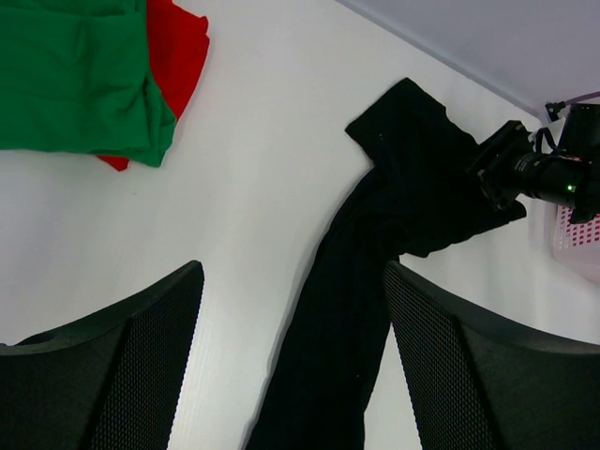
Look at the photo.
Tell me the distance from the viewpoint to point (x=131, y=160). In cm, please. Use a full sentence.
Relative to the camera, point (x=131, y=160) sits at a depth of 42.1 cm.
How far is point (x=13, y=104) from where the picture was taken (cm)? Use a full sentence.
From the viewpoint of this photo, point (x=13, y=104) is 34.5 cm away.
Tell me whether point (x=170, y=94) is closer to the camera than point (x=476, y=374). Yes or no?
no
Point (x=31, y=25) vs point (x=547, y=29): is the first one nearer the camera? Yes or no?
yes
